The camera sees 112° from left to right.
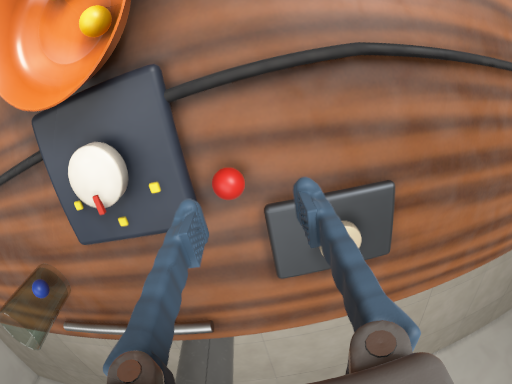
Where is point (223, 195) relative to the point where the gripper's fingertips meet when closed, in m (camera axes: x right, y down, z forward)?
(-0.023, -0.010, 0.047)

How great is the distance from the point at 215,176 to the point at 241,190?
0.03 meters

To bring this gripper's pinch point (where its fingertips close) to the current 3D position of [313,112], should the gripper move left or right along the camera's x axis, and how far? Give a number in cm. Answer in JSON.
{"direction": "right", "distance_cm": 5.6}

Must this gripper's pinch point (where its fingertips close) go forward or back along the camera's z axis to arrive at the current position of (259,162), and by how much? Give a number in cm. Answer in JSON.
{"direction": "forward", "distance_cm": 6.4}

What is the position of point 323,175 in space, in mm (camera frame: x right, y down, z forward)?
(66, -16, 248)

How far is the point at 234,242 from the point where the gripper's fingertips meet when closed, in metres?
0.11

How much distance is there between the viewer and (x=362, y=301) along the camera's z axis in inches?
3.08

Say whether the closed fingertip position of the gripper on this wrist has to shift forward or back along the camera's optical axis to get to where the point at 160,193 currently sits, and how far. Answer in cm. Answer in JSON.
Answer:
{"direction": "forward", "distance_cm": 5.3}

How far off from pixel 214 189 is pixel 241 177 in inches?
1.01

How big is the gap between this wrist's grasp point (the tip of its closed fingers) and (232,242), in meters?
0.11

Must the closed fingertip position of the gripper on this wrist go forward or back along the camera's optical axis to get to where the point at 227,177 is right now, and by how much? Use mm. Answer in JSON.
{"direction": "forward", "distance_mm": 43}

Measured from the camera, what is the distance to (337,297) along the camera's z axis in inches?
12.59

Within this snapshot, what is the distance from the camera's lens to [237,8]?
0.600 feet

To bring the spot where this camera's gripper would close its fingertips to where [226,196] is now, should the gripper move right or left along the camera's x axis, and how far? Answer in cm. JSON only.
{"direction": "left", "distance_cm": 2.1}

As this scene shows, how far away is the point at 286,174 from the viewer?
246 millimetres

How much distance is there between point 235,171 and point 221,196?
0.082 ft

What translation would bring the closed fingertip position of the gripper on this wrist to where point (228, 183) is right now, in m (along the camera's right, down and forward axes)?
(-0.019, -0.020, 0.042)

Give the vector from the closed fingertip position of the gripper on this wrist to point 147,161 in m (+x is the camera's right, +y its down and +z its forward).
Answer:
(-0.092, -0.040, 0.040)

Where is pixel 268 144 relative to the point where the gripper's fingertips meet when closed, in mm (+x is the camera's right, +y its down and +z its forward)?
(16, -56, 57)

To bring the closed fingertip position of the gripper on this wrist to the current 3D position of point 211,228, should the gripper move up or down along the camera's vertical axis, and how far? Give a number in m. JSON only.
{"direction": "down", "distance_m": 0.025}
